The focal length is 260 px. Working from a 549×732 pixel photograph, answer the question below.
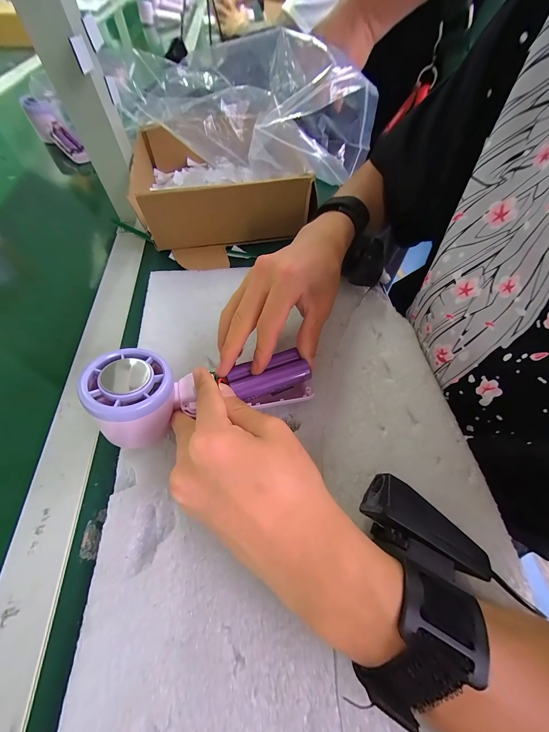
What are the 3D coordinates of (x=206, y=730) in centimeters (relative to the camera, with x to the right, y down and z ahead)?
(-3.5, 18.8, 13.2)

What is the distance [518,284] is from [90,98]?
0.424 metres

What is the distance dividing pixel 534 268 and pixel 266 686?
0.304 metres

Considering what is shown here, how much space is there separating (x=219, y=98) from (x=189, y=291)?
0.269 m

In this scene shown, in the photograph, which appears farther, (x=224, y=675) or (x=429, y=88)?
(x=429, y=88)

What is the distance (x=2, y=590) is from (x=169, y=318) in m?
0.231

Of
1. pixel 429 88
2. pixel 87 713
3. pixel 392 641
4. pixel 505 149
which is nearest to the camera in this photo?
pixel 392 641

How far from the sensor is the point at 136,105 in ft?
1.028

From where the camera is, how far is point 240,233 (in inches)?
13.09

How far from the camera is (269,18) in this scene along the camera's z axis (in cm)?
121.1

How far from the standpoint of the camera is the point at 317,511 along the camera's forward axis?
0.128m

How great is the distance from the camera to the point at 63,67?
0.229 metres

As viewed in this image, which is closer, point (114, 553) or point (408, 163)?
point (114, 553)

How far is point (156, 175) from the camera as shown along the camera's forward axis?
39.9 cm

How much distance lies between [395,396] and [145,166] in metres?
0.476

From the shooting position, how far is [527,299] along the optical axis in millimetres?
181

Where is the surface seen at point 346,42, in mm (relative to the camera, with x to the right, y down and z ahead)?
(107, -483, 381)

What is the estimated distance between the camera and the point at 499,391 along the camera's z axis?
8.00 inches

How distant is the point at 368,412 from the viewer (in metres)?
0.223

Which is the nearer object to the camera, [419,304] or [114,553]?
[114,553]

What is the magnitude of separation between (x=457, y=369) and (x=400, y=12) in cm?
52.8

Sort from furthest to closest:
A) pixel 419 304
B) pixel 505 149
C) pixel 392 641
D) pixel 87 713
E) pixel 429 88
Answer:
pixel 429 88, pixel 419 304, pixel 505 149, pixel 87 713, pixel 392 641

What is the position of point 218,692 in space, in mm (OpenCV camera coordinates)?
(-30, 177, 139)
